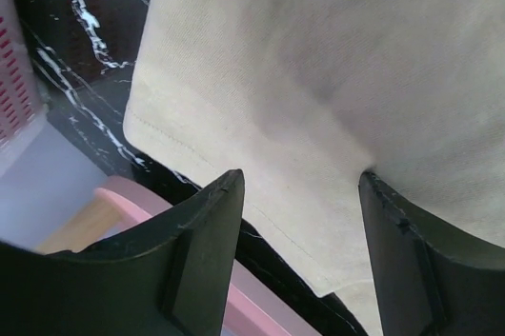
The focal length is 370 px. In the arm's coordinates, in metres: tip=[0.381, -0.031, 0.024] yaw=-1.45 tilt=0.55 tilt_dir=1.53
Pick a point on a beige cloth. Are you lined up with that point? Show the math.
Beige cloth: at (422, 42)
Spot straight below the gripper: (320, 158)
Error right in the image ≈ 0.029 m
Error up in the image ≈ 0.067 m
Image right, in the arm's axes = (cos(yaw), sin(yaw)) = (cos(-1.45), sin(-1.45)) = (0.121, -0.993)
Image up, in the arm's axes = (-sin(yaw), cos(yaw)) = (0.993, 0.121)
Move = error right × image right + error up × image up = 0.029 × (0.121, -0.993) + 0.067 × (0.993, 0.121) = (0.070, -0.021) m
Goal = tip + move = (0.381, -0.031) + (0.070, -0.021) = (0.451, -0.052) m
Length of the move = √(0.070² + (-0.021)²) = 0.073 m
Lined up (within 0.02 m)? 0.073 ≥ 0.02, so no
